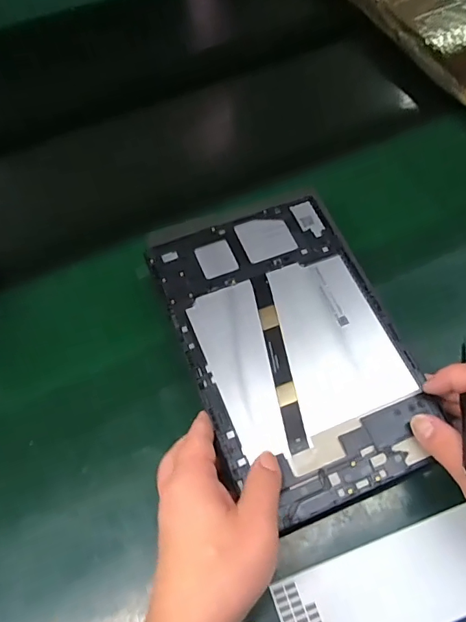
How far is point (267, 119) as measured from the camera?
99.1 cm

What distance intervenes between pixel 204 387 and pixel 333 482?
0.110 m

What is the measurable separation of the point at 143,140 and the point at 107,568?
896 millimetres

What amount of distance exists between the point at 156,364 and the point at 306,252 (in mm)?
151

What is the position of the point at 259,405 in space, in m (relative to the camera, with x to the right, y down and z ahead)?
(0.019, 0.067, 0.321)

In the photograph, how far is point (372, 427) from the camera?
0.304 metres

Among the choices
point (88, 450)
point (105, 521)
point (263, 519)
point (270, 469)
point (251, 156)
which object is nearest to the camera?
point (263, 519)

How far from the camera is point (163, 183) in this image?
108.1 cm

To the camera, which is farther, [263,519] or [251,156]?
[251,156]

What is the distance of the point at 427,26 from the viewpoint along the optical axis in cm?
57.7

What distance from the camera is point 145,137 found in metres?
1.036

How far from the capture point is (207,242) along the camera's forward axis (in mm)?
399

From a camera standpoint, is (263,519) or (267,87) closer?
(263,519)

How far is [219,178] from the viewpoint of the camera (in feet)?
3.527

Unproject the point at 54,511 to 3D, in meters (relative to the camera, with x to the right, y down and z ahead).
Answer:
(-0.127, 0.146, 0.334)

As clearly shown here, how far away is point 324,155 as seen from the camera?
71.5cm

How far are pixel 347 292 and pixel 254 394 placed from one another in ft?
0.363

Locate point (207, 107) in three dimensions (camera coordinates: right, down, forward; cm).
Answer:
(-4.4, -39.3, 101.0)

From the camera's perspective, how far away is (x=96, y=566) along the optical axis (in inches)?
12.27

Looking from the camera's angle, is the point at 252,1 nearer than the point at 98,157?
Yes

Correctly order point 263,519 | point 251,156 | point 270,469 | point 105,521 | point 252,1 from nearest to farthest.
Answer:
point 263,519
point 270,469
point 105,521
point 252,1
point 251,156

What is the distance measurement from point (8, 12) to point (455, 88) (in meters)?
0.731

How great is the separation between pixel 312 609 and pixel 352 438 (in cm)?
11.5
